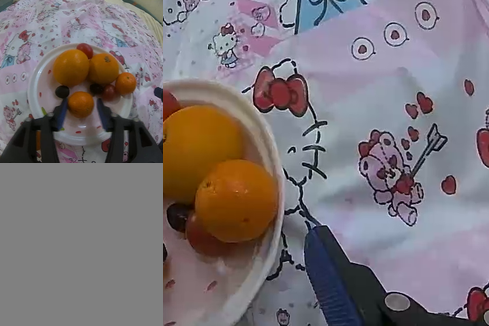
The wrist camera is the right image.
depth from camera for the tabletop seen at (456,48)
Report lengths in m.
0.183 metres
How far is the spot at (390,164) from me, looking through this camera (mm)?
186 millimetres
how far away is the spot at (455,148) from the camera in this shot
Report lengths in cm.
18.4 centimetres
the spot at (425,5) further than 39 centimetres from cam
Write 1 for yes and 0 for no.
0
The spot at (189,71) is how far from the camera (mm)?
256 millimetres
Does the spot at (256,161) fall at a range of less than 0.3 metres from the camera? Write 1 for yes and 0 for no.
1
